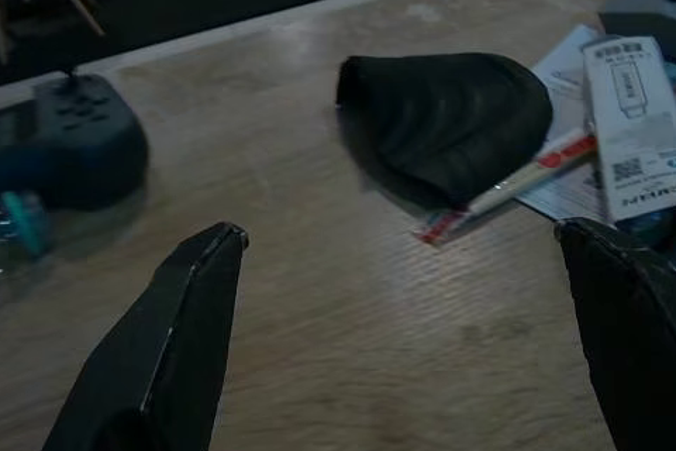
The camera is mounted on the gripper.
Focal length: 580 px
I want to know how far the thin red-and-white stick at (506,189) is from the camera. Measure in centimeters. 24.3
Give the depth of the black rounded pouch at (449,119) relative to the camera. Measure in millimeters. 272
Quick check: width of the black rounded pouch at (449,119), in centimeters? 9.9
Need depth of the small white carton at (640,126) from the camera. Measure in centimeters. 22.2
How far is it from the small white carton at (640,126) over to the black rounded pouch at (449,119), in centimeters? 8.3
